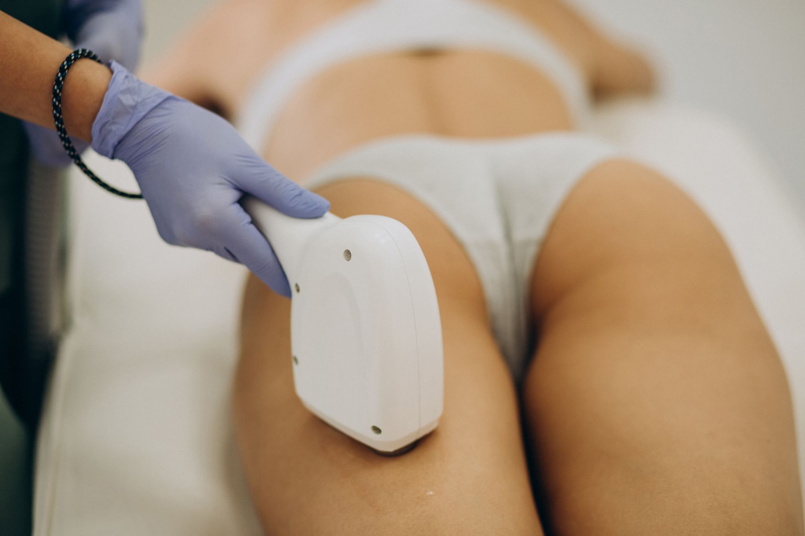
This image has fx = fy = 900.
Depth to the purple latex glove located at (196, 174), please. Tell me briefly.
=> 56.1 cm from the camera.
Estimate depth: pixel (187, 324). Tell me briefly.
=> Roughly 79.7 cm from the viewpoint.
Next, the distance between pixel (613, 201) and the purple latex glove located at (196, 174). Tell me briefly.
=> Best guess: 30.3 cm.
How far back from the lens is the black and white bracelet located at (60, 120)? Tell me briefly.
=> Roughly 55.8 cm from the viewpoint.
The white laser handpiece located at (361, 323) nearer to the lens than pixel (613, 201)?
=> yes
Who's closer to the camera, pixel (123, 324) or pixel (24, 104)? Tell me briefly.
=> Should be pixel (24, 104).
